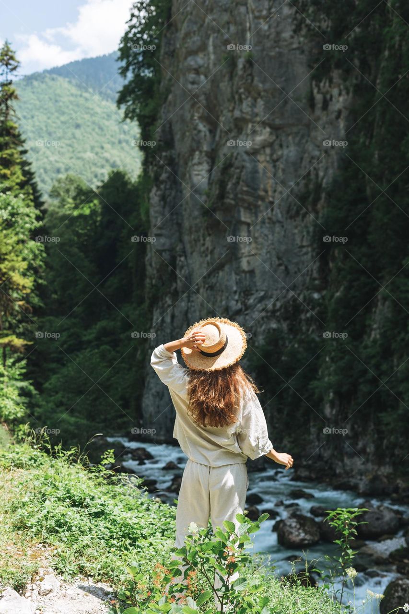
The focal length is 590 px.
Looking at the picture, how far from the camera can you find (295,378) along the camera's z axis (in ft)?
70.8

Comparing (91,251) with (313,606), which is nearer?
(313,606)

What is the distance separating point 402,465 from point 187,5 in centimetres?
2439

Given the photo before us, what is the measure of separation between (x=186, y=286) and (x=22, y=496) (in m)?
24.8

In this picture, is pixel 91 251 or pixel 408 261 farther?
pixel 91 251

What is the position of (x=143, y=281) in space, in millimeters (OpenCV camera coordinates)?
(-3812, -1576, 37125)

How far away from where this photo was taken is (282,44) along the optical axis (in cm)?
2375

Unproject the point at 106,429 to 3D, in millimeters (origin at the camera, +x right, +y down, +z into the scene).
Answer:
(-4115, 5109, 24828)

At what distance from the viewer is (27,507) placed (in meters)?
5.08

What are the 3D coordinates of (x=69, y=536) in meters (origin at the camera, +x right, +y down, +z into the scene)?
(-1.09, 1.85, 4.79)

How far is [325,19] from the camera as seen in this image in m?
22.5

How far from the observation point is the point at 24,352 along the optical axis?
23.8 metres

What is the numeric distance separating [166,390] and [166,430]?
2255 mm

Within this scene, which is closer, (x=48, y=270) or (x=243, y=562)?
(x=243, y=562)

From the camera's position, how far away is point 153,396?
29375mm

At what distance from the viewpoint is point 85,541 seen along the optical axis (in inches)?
185

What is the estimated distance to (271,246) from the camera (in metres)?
24.3

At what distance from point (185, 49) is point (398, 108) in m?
15.0

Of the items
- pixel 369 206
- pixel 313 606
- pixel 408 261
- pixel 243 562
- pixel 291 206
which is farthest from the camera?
pixel 291 206

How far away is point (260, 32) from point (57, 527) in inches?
929

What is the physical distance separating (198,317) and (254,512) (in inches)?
569

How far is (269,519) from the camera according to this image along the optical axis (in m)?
14.5

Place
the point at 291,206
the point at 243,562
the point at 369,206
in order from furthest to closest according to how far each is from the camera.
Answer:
1. the point at 291,206
2. the point at 369,206
3. the point at 243,562
